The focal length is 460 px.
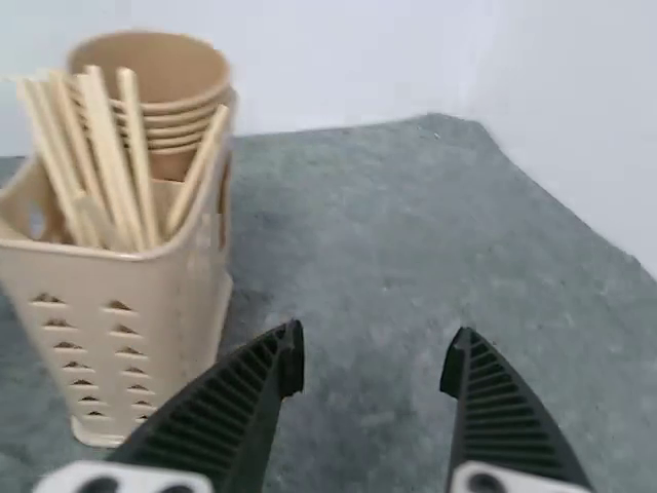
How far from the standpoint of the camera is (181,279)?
0.189 meters

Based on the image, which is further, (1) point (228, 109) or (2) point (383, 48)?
(2) point (383, 48)

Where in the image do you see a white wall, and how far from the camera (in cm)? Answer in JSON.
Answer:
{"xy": [411, 51], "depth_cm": 55.0}

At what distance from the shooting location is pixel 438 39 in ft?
1.820

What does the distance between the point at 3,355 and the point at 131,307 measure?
6.87 inches

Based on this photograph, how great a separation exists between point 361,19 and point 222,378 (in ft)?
1.582

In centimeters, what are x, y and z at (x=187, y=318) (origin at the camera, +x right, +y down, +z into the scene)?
(-7.1, 3.3, 21.6)

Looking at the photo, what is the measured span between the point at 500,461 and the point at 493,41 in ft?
1.913

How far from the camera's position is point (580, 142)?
0.481 meters

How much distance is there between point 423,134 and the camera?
0.596m

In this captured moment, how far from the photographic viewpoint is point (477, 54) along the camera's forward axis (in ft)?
1.945

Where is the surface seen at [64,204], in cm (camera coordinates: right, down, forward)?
(-12.5, -1.9, 21.1)

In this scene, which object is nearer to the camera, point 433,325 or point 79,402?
point 79,402

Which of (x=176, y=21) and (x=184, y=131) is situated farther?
(x=176, y=21)

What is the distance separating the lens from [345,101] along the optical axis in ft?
1.829

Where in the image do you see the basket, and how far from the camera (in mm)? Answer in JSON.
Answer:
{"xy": [113, 309], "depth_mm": 188}

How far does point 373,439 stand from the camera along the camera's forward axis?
290 millimetres

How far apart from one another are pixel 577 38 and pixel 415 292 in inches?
12.18

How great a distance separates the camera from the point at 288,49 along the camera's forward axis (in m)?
0.486
